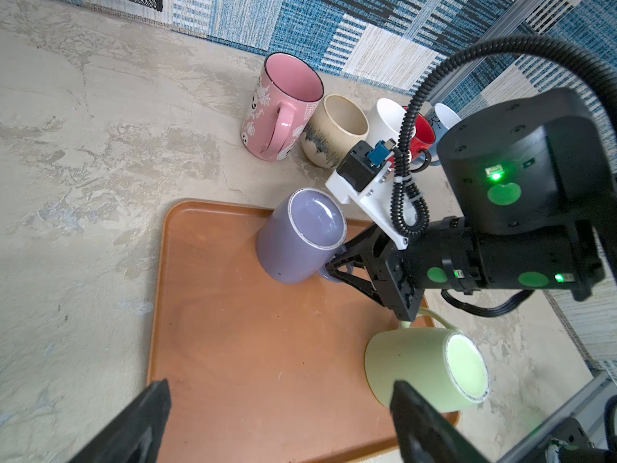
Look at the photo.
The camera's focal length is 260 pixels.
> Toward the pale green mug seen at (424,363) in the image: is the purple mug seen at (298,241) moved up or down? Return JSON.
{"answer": "down"}
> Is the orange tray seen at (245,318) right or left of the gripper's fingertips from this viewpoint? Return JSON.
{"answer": "left"}
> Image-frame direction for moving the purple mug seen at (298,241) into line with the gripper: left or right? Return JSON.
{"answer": "left"}
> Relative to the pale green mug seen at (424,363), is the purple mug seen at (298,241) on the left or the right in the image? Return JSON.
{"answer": "left"}
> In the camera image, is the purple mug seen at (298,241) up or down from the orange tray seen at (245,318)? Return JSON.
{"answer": "up"}
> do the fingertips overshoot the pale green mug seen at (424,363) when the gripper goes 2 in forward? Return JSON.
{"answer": false}
